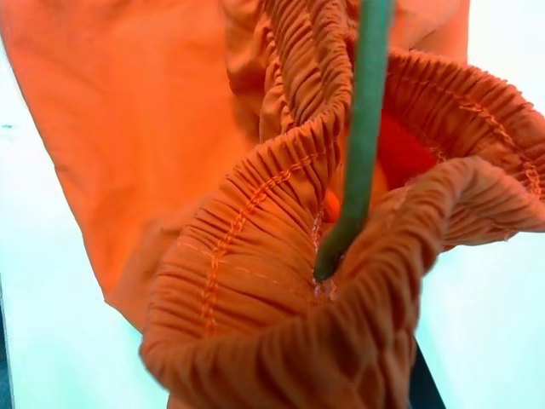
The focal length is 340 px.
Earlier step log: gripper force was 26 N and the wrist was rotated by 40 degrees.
1. Find the distance between the spot at [331, 251] and the camera.
8.1 centimeters.
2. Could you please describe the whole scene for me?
A bright orange garment with a gathered, elasticated opening fills most of the view. A thin green rod reaches down from the top of the photo into the folds of the opening. Behind the fabric is a pale, brightly lit surface, with small dark areas near the bottom.
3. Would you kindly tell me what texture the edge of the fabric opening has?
It is puckered into many narrow ridges, with lines of stitching running across them.
4. From where this photo was taken, how far away is the spot at [514, 89]?
8.5 centimeters.
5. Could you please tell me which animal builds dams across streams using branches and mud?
Beavers build dams across streams using branches and mud.
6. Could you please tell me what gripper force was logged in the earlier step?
It was 26 N.
7. What's the range from the camera to the gathered waistband seen at [256, 231]?
8.0 centimeters.
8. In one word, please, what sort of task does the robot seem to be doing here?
Hanging
